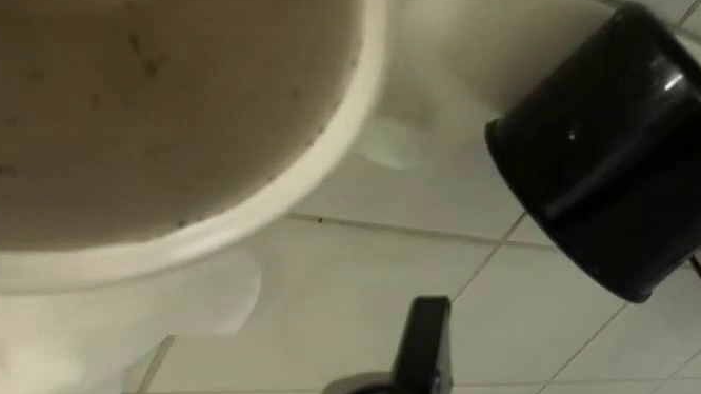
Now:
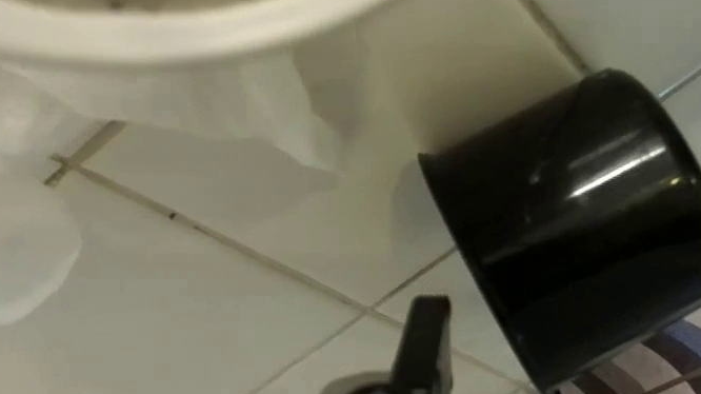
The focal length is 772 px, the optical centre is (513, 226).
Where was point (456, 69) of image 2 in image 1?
[495, 45]
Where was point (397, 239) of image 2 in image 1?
[502, 184]
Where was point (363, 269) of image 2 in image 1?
[484, 213]
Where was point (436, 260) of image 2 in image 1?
hidden
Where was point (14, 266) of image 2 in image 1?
[222, 293]
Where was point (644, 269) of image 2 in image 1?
[686, 187]
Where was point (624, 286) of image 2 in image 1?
[673, 204]
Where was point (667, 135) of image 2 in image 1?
[678, 66]
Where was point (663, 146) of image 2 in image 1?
[675, 79]
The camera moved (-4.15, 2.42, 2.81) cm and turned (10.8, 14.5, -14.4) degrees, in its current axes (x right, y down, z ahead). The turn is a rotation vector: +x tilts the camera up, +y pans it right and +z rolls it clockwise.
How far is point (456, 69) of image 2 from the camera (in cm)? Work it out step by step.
Same point in image 1: (495, 45)
Lens distortion: small
Corrected for the turn = (495, 45) rotated by (-10.8, -14.5, 14.4) degrees = (327, 166)
Parallax in x = 327 - 456 = -129 px
Pixels from centre = 327 - 513 = -186 px
Depth = (focal length · move right - pixels from centre · move ahead) / parallax = (772 · (-4.15) - (-186) · 2.81) / (-129) = (-3203.8 - (-522.66)) / (-129) = -2681.14 / (-129) = 20.8 cm
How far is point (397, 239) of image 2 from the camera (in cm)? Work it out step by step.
Same point in image 1: (502, 184)
Lens distortion: small
Corrected for the turn = (502, 184) rotated by (-10.8, -14.5, 14.4) degrees = (295, 304)
Parallax in x = 295 - 397 = -102 px
Pixels from centre = 295 - 513 = -218 px
Depth = (focal length · move right - pixels from centre · move ahead) / parallax = (772 · (-4.15) - (-218) · 2.81) / (-102) = (-3203.8 - (-612.58)) / (-102) = -2591.22 / (-102) = 25.4 cm
